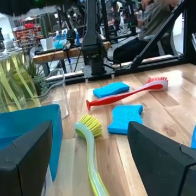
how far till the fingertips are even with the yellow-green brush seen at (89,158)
about 172 mm
